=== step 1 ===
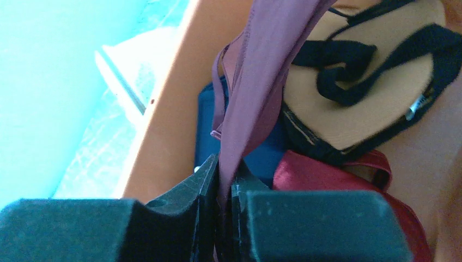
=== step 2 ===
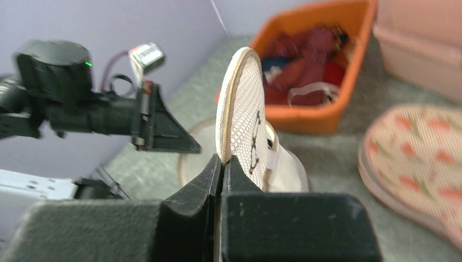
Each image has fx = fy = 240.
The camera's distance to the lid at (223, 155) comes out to 125mm.
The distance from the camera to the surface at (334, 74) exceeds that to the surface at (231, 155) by 337mm.
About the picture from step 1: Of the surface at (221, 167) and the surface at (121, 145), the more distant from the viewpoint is the surface at (121, 145).
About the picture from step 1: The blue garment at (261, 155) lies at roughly 213mm from the camera.
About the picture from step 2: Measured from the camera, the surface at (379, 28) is 433mm away.
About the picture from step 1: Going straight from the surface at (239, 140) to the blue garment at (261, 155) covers 111mm.
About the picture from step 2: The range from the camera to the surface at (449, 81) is 373mm.
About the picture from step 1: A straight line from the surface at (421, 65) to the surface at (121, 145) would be 467mm long.
